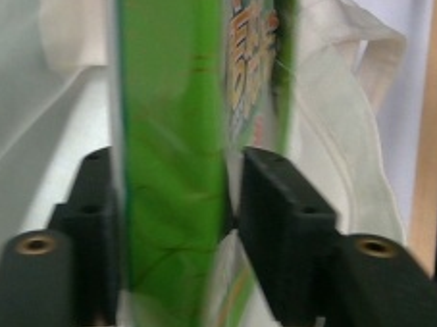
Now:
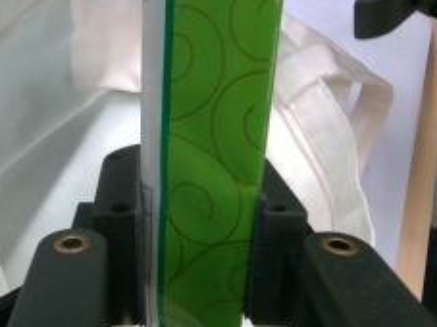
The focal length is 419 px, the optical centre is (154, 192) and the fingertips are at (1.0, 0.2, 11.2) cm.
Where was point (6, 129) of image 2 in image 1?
out of view
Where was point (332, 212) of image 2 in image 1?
[350, 199]
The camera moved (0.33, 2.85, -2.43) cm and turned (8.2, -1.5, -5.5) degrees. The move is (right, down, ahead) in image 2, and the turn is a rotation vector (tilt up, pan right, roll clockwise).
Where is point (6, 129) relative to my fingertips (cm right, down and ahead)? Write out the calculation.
Match in image 1: out of view, so can't triangulate
Estimated depth ≈ 24.7 cm
Right of the camera = (x - centre x) × depth / focal length = (6 - 154) × 24.7 / 419 = -8.7 cm
Down from the camera = (y - centre y) × depth / focal length = (129 - 192) × 24.7 / 419 = -3.7 cm
Offset = (right, down, depth) - fingertips = (-8.7, -3.7, 24.7) - (1.0, 0.2, 11.2) = (-9.7, -3.9, 13.5) cm
Is that point where the fingertips would close? no
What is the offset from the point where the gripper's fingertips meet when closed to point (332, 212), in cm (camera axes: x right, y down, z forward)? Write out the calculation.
Match in image 1: (350, 199)
Lens distortion: small
Corrected for the turn = (350, 199) rotated by (-8.2, 1.5, 5.5) degrees = (362, 280)
Shift in y = 280 - 212 = 68 px
Pixels from centre = 280 - 192 = 88 px
Depth = (focal length × move down - pixels from centre × move ahead) / shift = (419 × 2.85 - 88 × (-2.43)) / 68 = (1194.15 - (-213.84)) / 68 = 1407.99 / 68 = 20.7 cm
Right of the camera = (x - centre x) × depth / focal length = (332 - 154) × 20.7 / 419 = 8.8 cm
Down from the camera = (y - centre y) × depth / focal length = (212 - 192) × 20.7 / 419 = 1.0 cm
Offset = (right, down, depth) - fingertips = (8.8, 1.0, 20.7) - (1.0, 0.2, 11.2) = (7.8, 0.8, 9.5) cm
Is that point where the fingertips would close? no
